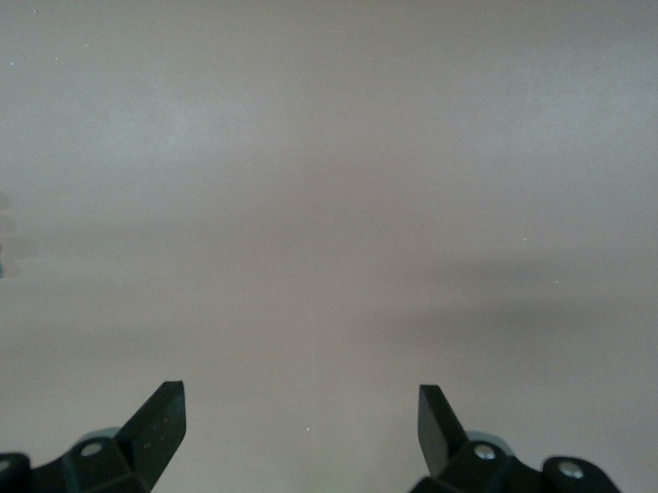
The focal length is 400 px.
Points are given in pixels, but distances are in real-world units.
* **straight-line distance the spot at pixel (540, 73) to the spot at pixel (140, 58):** 20.7 in
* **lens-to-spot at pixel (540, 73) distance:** 20.5 in
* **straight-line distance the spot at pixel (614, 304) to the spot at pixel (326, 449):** 18.9 in
